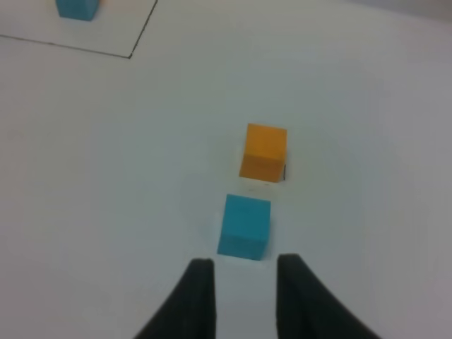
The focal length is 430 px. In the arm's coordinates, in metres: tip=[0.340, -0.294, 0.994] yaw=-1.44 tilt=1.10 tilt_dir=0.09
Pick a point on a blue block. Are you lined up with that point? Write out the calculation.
Blue block: at (244, 226)
Spot straight below the gripper: below the picture
Gap right in the picture ≈ 0.035 m
Gap up in the picture ≈ 0.142 m
Picture right, in the arm's axes = (cos(yaw), sin(yaw)) = (cos(-1.44), sin(-1.44)) = (0.130, -0.991)
Picture up, in the arm's axes = (-sin(yaw), cos(yaw)) = (0.991, 0.130)
Move = gap right × picture right + gap up × picture up = 0.035 × (0.130, -0.991) + 0.142 × (0.991, 0.130) = (0.145, -0.016) m
Target = tip + move = (0.340, -0.294) + (0.145, -0.016) = (0.485, -0.310) m
Length of the move = √(0.145² + (-0.016)²) = 0.146 m
Lined up (within 0.02 m)? 0.146 ≥ 0.02, so no
